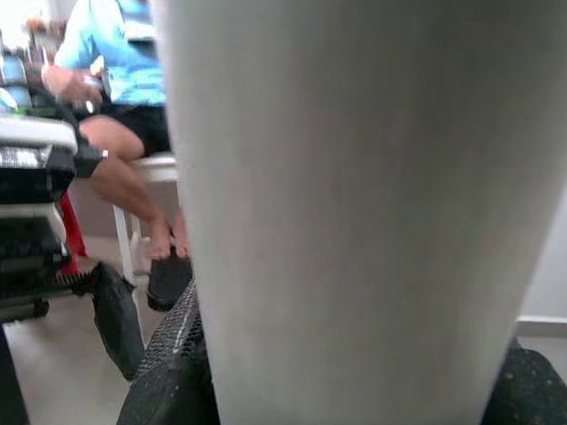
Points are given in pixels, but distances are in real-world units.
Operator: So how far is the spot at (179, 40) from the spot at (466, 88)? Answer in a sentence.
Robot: Measured in 3D, the distance from the spot at (179, 40) to the spot at (466, 88) is 3.4 centimetres.
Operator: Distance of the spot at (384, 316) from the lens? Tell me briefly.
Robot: The spot at (384, 316) sits 5.2 centimetres from the camera.
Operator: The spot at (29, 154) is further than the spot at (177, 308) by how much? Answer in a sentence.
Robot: The spot at (29, 154) sits deeper in the scene than the spot at (177, 308), by 11.1 centimetres.
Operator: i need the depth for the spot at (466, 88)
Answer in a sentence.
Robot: The spot at (466, 88) has a depth from the camera of 4.1 centimetres.
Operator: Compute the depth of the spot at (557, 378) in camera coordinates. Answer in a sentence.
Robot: From where the picture was taken, the spot at (557, 378) is about 6.4 centimetres away.
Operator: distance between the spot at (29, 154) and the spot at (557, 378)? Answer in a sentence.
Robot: The 3D distance between the spot at (29, 154) and the spot at (557, 378) comes to 22.2 centimetres.
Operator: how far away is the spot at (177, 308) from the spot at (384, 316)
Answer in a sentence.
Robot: Measured point to point, the spot at (384, 316) and the spot at (177, 308) are 4.3 centimetres apart.
